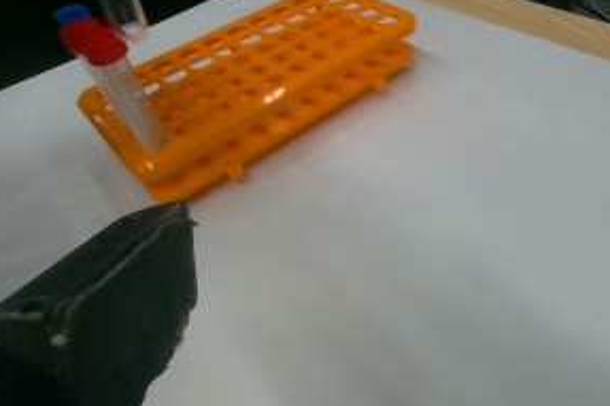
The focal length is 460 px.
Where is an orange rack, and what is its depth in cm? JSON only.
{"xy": [241, 88], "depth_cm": 32.3}
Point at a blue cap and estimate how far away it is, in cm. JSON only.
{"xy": [69, 13], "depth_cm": 26.0}
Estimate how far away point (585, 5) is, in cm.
169.7
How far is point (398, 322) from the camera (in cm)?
24.2
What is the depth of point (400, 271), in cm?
26.3
